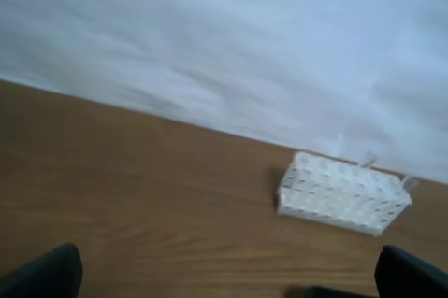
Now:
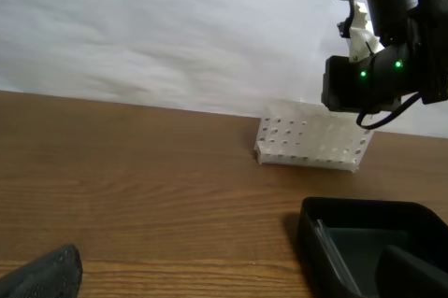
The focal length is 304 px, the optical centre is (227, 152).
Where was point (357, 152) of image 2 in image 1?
[383, 220]
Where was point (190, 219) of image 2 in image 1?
[193, 282]
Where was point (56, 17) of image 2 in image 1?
[100, 30]
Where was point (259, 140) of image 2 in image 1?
[283, 187]
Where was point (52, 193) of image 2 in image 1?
[72, 232]
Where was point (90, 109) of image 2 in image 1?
[123, 123]
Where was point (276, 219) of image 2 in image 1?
[278, 291]
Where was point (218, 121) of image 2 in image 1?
[247, 150]
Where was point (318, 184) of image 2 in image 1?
[333, 249]
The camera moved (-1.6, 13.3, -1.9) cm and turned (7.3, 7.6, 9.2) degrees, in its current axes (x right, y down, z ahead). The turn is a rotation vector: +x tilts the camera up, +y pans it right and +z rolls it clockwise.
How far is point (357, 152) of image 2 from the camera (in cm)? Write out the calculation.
Match in image 1: (383, 220)
Lens distortion: small
Without the rotation = (383, 220) rotated by (-7.3, -7.6, -9.2) degrees = (350, 234)
Parallax in y = 234 - 152 = 82 px
Pixels from centre = 234 - 152 = 82 px
Depth = (focal length · move down - pixels from centre · move ahead) / parallax = (304 · 13.3 - 82 · (-1.9)) / 82 = (4043.2 - (-155.8)) / 82 = 4199 / 82 = 51.2 cm
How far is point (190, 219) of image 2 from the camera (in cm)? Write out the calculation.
Match in image 1: (193, 282)
Lens distortion: small
Without the rotation = (193, 282) rotated by (-7.3, -7.6, -9.2) degrees = (174, 342)
Parallax in y = 342 - 219 = 123 px
Pixels from centre = 342 - 152 = 190 px
Depth = (focal length · move down - pixels from centre · move ahead) / parallax = (304 · 13.3 - 190 · (-1.9)) / 123 = (4043.2 - (-361)) / 123 = 4404.2 / 123 = 35.8 cm
